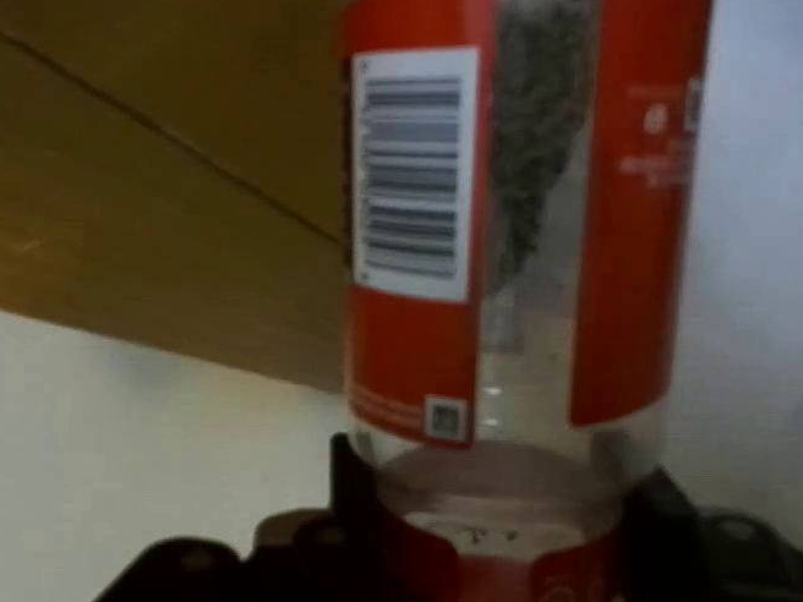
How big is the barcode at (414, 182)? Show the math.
Actual size ≈ 3.3 cm
Endpoints: (414, 50), (414, 296)
Size in the image = 296 - 50 = 246 px
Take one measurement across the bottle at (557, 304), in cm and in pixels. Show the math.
Actual size ≈ 4.7 cm
Endpoints: (349, 288), (675, 313)
Size in the image = sqrt((675 - 349)^2 + (313 - 288)^2) = 327 px
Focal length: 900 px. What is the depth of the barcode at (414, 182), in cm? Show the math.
Distance from the camera = focal length * actual size / size in the image = 900 * 3.3 / 246 = 12.1 cm
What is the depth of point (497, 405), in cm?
12.8
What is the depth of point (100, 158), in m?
0.224
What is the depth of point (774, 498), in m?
0.193
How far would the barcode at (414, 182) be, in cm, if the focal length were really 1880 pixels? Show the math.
Distance from the camera = focal length * actual size / size in the image = 1880 * 3.3 / 246 = 25.2 cm
